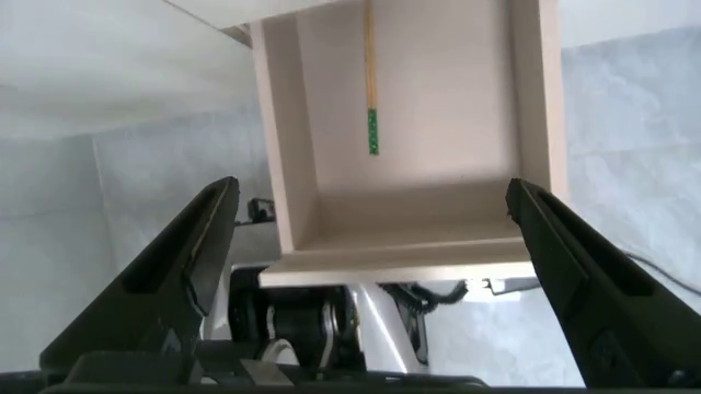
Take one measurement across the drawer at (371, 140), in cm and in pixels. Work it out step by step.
True size ≈ 33.8 cm
Opposite edges: (266, 145), (563, 133)
Size in pixels = √((563 - 266)² + (145 - 133)²) = 297 px
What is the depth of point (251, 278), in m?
0.82
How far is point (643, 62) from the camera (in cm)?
73.6
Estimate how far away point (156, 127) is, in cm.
100.2
